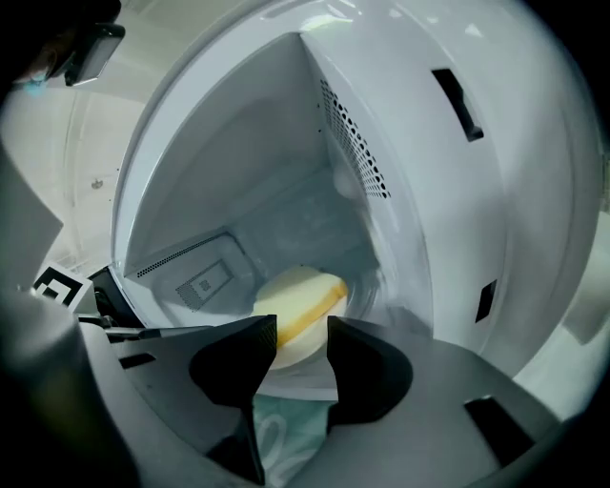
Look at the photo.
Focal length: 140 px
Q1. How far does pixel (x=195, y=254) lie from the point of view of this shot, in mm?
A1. 248 millimeters

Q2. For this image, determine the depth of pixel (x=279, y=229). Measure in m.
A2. 0.319 meters

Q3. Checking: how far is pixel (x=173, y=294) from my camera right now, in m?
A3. 0.187 meters

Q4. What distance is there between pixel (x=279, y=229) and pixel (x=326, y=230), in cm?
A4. 10.4 centimeters

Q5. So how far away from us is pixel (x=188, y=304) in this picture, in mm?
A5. 203 millimeters

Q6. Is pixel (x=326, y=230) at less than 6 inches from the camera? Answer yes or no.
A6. no

